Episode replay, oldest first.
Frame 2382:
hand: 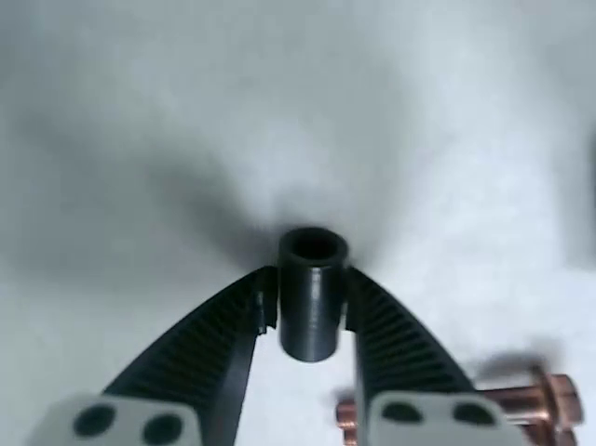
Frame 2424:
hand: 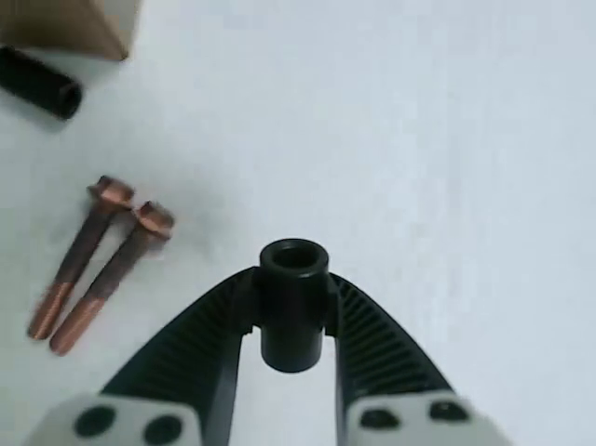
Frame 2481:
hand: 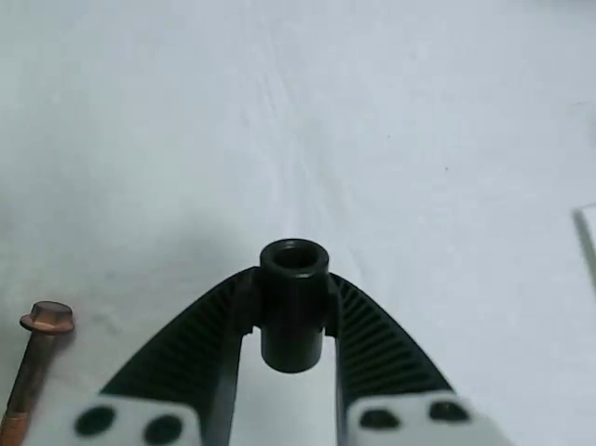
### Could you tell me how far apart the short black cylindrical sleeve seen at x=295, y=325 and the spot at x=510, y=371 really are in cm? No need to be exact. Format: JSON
{"result_cm": 11}

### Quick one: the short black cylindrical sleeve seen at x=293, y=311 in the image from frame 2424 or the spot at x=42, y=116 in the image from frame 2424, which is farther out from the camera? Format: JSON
{"result": "spot at x=42, y=116 in the image from frame 2424"}

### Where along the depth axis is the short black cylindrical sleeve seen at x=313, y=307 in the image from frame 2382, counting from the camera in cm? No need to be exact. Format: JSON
{"result_cm": 11}

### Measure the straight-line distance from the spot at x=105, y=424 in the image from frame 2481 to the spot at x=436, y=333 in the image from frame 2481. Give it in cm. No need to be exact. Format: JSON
{"result_cm": 14}

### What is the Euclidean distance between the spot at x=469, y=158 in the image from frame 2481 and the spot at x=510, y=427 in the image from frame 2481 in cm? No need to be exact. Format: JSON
{"result_cm": 12}

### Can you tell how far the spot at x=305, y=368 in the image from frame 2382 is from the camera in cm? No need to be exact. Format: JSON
{"result_cm": 15}

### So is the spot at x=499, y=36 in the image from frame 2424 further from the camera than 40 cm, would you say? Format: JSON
{"result": false}

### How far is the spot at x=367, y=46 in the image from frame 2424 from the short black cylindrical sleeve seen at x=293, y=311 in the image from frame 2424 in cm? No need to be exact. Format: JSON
{"result_cm": 14}

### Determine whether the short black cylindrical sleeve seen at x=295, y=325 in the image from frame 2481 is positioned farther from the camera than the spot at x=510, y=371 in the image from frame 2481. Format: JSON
{"result": false}

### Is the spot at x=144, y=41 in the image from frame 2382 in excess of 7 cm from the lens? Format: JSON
{"result": true}

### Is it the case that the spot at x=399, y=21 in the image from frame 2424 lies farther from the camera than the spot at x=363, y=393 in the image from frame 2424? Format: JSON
{"result": true}

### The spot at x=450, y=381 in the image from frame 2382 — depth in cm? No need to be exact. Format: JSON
{"result_cm": 8}

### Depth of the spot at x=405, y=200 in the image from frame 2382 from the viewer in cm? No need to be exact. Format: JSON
{"result_cm": 11}

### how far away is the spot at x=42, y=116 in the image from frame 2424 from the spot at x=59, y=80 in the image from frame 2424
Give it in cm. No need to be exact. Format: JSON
{"result_cm": 2}

